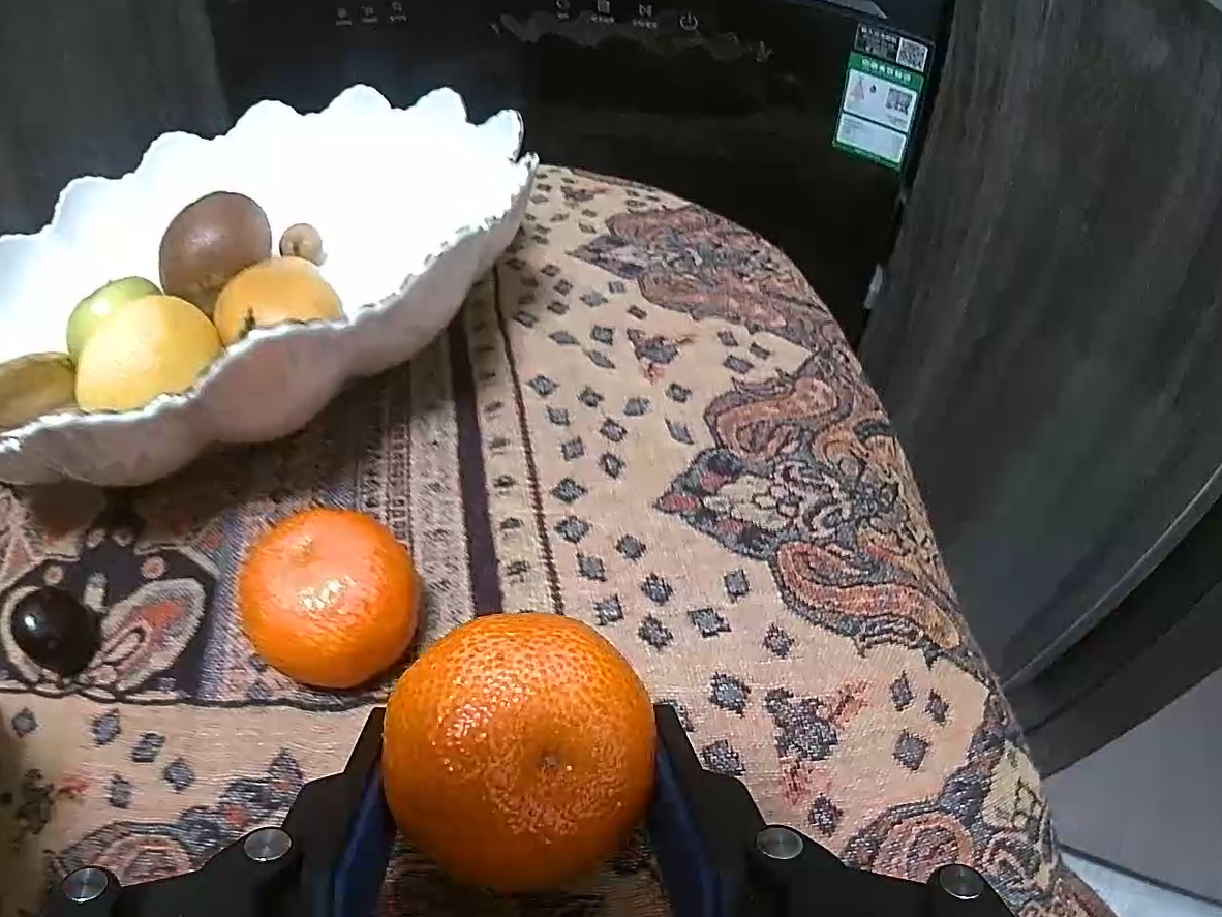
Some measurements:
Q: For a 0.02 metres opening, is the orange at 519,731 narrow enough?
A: no
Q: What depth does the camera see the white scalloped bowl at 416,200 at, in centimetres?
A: roughly 27.5 centimetres
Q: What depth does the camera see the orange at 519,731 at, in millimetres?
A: roughly 90 millimetres
